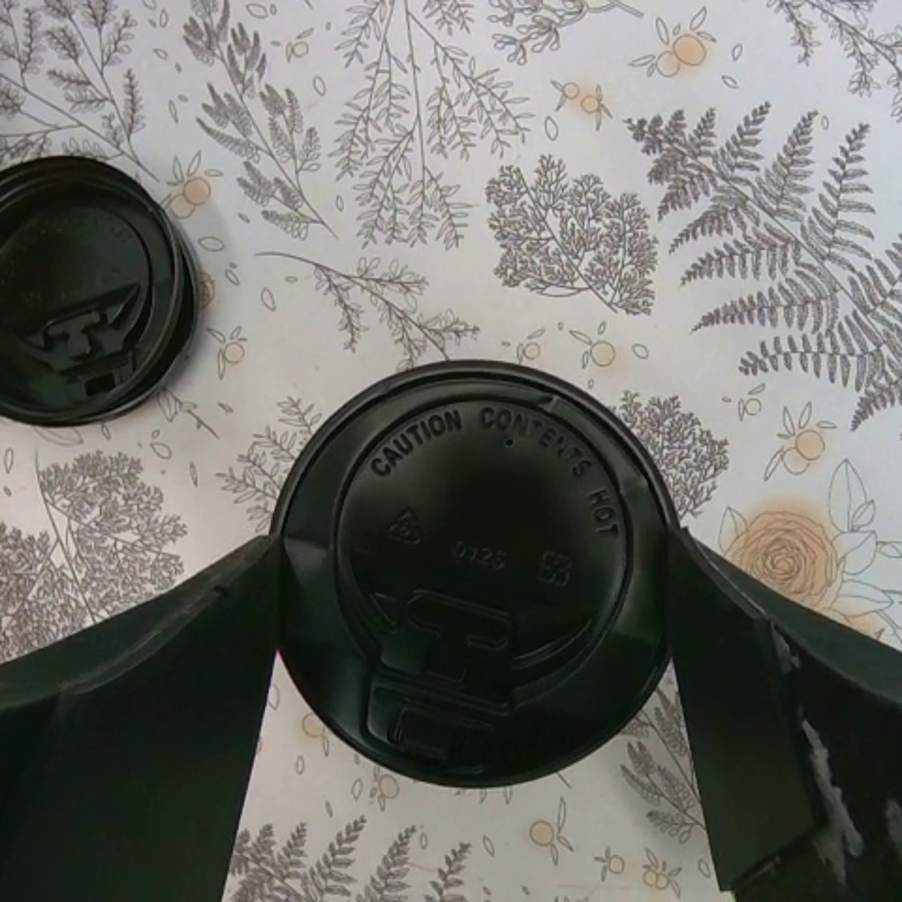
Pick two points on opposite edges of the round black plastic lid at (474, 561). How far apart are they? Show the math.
Actual size: about 8.2 cm
Edge pixels: (474, 363), (474, 784)
Size in the image = 784 - 363 = 421 px
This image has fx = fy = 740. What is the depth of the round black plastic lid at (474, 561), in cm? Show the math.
Depth = focal length * actual size / size in the image = 740 * 8.2 / 421 = 14.4 cm
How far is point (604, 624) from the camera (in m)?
0.14
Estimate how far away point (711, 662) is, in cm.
11.0
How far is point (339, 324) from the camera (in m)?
0.27
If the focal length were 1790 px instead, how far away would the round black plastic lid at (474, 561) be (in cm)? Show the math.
Depth = focal length * actual size / size in the image = 1790 * 8.2 / 421 = 34.9 cm
